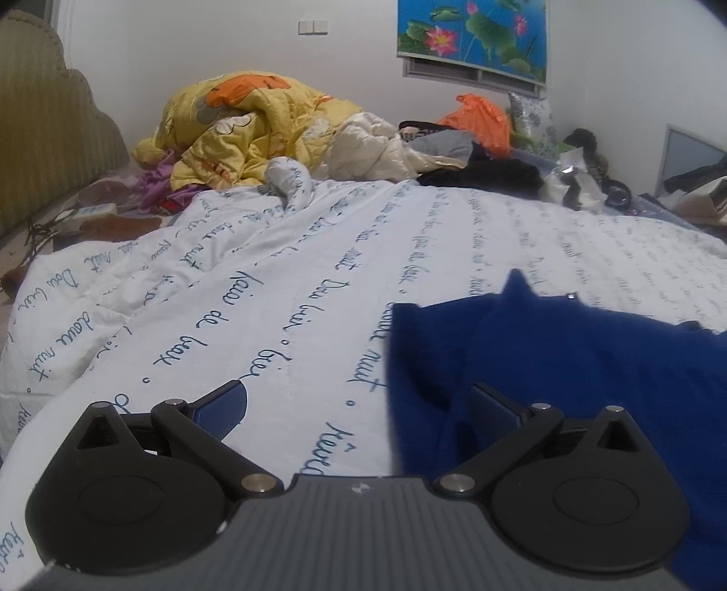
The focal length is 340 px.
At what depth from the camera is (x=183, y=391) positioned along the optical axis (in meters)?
0.189

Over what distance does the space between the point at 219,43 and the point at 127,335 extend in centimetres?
201.1

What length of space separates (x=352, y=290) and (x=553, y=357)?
173 mm

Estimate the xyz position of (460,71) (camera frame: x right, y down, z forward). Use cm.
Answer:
(67.7, -155.5, 179.0)

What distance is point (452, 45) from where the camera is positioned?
1.667 meters

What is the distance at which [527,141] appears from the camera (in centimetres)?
189.9

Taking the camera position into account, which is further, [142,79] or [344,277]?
[142,79]

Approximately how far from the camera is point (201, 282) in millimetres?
290

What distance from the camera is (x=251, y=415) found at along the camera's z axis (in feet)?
0.588

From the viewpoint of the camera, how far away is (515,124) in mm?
1950

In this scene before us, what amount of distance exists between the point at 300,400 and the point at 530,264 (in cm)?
29.4

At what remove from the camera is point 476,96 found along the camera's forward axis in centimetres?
130.2

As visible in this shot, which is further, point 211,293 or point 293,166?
point 293,166

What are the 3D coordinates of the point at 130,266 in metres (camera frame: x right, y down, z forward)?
(-0.264, -0.044, 0.325)

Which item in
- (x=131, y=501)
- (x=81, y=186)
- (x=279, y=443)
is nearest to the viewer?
(x=131, y=501)

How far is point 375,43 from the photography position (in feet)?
5.260

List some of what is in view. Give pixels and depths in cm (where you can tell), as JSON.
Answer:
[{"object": "padded headboard", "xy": [41, 132]}, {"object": "orange bag", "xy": [477, 116], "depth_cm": 125.0}, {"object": "dark blue garment", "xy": [568, 359], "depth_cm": 20.7}]

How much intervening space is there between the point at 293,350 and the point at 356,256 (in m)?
0.152
